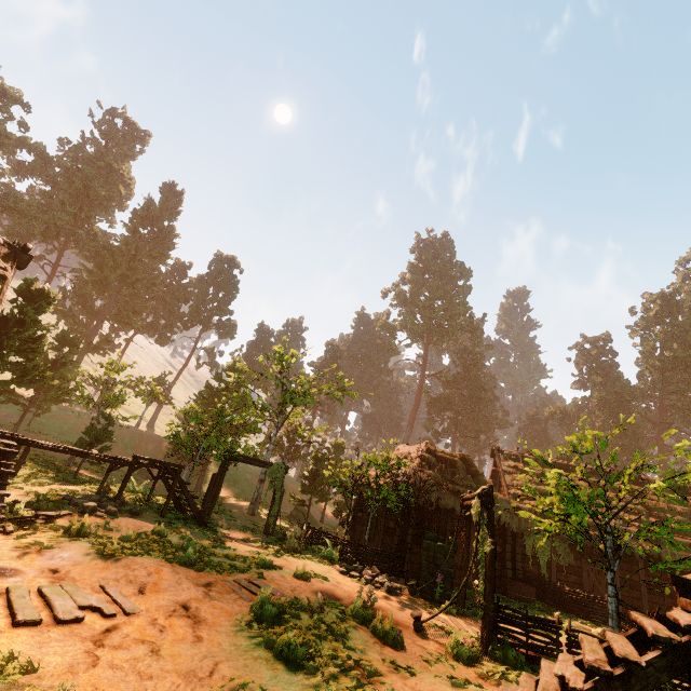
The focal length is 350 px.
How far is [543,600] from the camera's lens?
1641 centimetres

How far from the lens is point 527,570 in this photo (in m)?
17.9

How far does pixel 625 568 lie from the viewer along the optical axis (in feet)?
57.0

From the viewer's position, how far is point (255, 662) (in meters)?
5.31

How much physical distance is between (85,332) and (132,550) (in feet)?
150

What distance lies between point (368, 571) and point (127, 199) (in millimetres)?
58545

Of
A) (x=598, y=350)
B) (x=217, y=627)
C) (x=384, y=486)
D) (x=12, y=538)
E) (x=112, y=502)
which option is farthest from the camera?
(x=598, y=350)

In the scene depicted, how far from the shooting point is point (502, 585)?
16.8 m

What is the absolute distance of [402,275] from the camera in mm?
67500

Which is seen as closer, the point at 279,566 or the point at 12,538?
the point at 12,538

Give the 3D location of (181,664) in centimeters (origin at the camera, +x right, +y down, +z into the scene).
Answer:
(-230, 449, 486)

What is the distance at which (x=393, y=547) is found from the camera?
15789mm

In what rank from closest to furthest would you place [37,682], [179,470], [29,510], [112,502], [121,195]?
[37,682], [29,510], [112,502], [179,470], [121,195]

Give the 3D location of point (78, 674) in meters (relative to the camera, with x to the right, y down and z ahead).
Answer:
(-3.22, 3.97, 4.17)

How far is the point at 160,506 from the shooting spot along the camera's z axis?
15.5 meters

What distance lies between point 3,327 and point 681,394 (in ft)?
240

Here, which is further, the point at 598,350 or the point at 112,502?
the point at 598,350

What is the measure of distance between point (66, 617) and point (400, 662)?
223 inches

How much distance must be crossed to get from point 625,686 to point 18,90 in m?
59.2

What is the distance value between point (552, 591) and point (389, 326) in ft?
159

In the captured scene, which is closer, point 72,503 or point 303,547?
point 72,503

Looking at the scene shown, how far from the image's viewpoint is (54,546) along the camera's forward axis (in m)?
8.00

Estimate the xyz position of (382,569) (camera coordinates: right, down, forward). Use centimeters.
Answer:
(152, 915, 1412)
